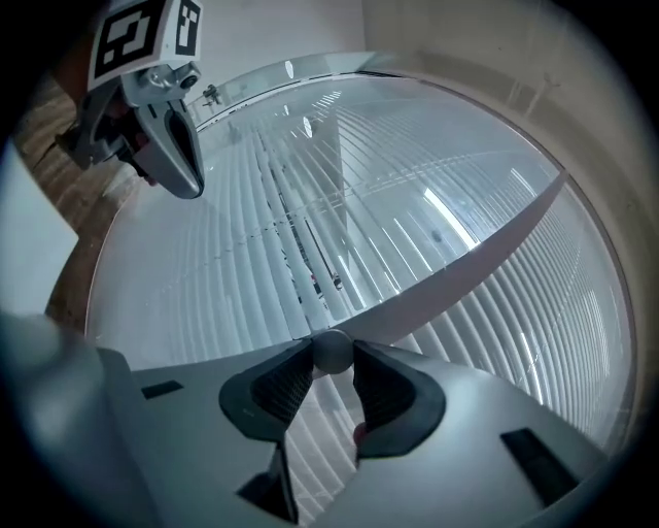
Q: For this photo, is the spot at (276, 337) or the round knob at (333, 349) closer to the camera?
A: round knob at (333, 349)
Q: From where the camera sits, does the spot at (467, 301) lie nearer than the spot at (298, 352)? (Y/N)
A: N
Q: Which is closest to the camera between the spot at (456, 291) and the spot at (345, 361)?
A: spot at (345, 361)
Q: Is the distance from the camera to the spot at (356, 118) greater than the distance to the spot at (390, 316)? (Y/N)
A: Y
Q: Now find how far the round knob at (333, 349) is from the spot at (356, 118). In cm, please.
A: 49.4
